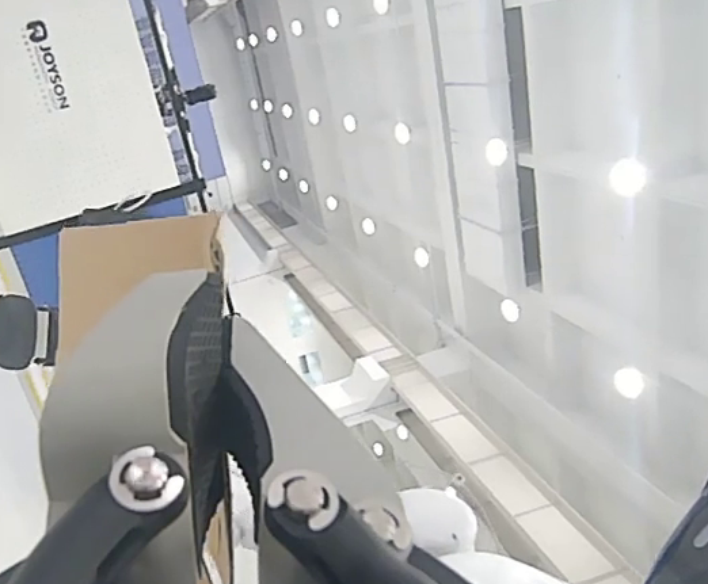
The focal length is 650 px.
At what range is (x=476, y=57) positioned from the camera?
6.645 meters

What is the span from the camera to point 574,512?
6.388m

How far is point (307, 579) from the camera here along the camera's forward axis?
83 mm

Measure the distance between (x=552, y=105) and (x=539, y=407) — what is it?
9.333 ft

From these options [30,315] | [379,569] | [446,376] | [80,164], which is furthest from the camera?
[446,376]

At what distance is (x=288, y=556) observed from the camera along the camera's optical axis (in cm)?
8.5

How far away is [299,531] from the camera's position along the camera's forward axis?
8.4 centimetres

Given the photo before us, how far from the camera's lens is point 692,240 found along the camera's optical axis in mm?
5155

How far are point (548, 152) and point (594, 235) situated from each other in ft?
2.805

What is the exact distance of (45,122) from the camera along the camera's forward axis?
9.640 feet

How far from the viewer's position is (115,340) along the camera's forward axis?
101 mm

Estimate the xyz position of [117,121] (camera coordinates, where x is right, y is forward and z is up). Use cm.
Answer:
(-112.9, 303.1, 83.1)

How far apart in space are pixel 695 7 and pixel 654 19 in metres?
0.323

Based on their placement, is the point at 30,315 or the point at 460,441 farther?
the point at 460,441

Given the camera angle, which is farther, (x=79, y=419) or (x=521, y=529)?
(x=521, y=529)

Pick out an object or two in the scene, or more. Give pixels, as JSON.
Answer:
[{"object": "cardboard", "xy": [117, 274]}]

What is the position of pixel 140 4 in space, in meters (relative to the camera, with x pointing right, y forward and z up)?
(-1.024, 3.083, 1.403)

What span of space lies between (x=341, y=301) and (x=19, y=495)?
6764 millimetres
